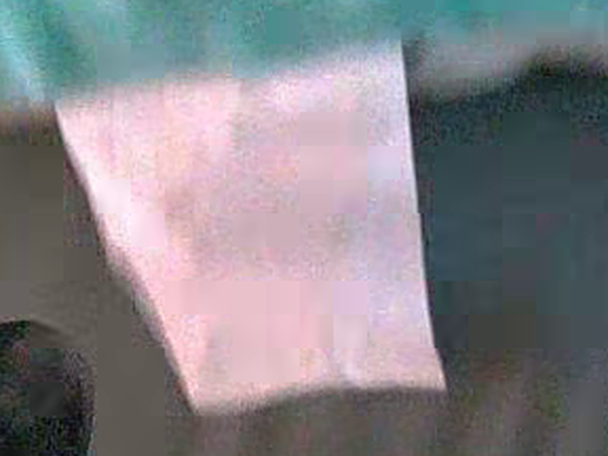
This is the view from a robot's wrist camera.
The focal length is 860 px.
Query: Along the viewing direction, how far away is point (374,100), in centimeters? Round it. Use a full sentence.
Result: Looking through the camera, point (374,100) is about 13 centimeters away.
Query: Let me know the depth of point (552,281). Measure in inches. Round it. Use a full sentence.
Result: In this image, the depth of point (552,281) is roughly 6 inches.
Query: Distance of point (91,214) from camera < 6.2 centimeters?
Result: No
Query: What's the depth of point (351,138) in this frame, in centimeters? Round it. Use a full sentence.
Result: From the viewpoint of this photo, point (351,138) is 13 centimeters away.
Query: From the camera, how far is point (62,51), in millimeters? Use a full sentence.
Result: The camera sees point (62,51) at a depth of 99 millimeters.
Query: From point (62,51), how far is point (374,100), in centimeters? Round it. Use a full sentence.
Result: A straight line from point (62,51) to point (374,100) would be 5 centimeters long.
